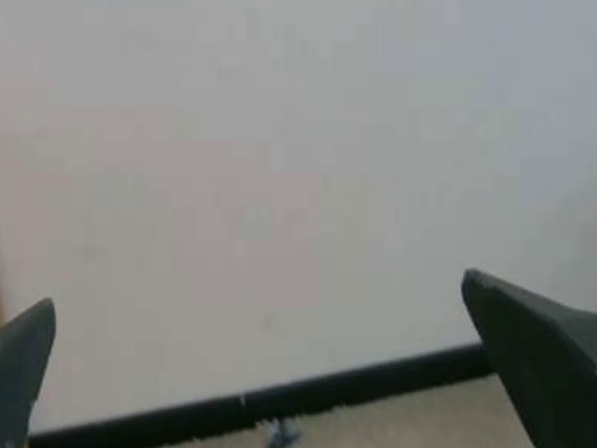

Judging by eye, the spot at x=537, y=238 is 102.3 centimetres from the camera.
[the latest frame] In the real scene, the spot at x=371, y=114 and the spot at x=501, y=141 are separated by 25.1 centimetres, point to point.
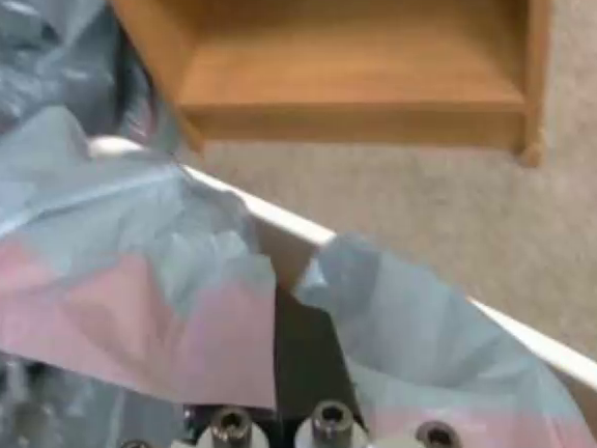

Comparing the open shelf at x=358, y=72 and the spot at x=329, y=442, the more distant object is the open shelf at x=358, y=72.
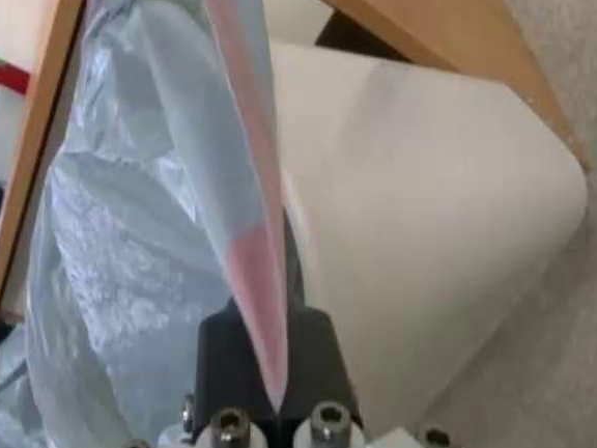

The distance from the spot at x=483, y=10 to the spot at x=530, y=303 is 22.9 centimetres.
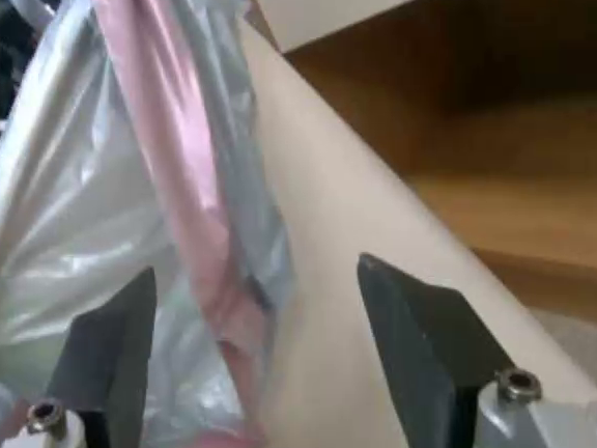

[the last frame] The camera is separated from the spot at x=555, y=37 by 71.6 centimetres.
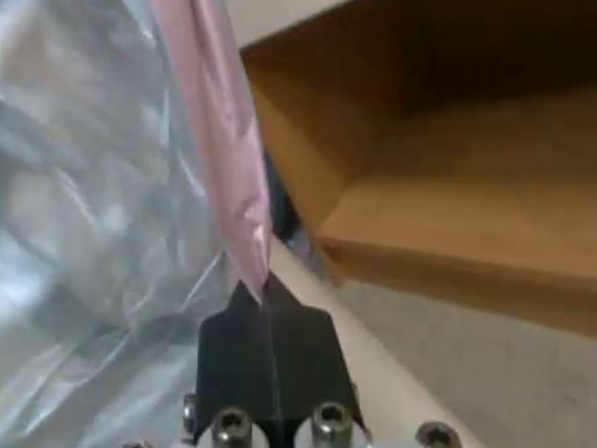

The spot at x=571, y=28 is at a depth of 63.4 centimetres.
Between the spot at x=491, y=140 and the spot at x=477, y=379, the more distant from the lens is the spot at x=491, y=140.
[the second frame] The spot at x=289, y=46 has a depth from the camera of 59.8 centimetres.
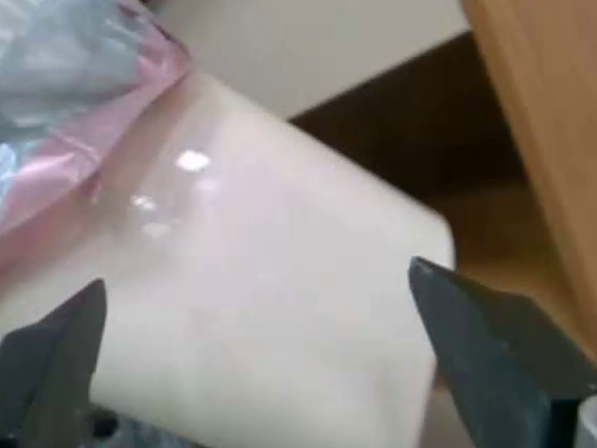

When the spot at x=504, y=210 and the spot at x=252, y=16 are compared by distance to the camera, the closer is the spot at x=252, y=16.
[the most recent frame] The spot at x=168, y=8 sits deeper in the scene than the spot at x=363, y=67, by 8.1 centimetres.
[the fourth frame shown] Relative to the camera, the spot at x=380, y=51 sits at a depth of 70.3 centimetres.
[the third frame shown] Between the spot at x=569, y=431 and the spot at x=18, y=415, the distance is 75.3 centimetres.
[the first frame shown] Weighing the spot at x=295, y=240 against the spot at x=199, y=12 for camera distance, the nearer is the spot at x=199, y=12.
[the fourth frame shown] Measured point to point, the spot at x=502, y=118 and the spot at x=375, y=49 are 16.9 centimetres apart.
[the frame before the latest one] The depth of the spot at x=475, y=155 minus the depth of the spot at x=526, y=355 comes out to 10.0 centimetres.
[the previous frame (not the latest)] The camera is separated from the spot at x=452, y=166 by 59.8 centimetres.
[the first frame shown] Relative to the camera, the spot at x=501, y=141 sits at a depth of 94.1 centimetres.
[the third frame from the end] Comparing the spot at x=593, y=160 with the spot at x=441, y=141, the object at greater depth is the spot at x=441, y=141.
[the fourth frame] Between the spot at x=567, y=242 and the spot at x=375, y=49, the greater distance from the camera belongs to the spot at x=375, y=49.
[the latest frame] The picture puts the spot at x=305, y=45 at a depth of 43.7 centimetres.
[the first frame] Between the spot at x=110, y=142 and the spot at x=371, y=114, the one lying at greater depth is the spot at x=371, y=114.
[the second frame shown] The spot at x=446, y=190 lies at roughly 54.1 centimetres from the camera.
